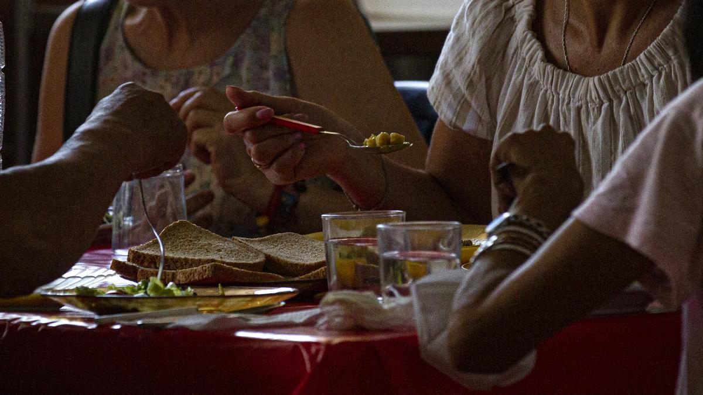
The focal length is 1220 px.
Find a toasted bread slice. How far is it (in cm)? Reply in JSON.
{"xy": [194, 273], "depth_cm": 94.6}
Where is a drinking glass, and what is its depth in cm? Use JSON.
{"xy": [156, 206], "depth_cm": 125.2}
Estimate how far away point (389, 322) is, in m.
0.805
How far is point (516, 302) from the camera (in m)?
0.730
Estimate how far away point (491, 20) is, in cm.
131.4
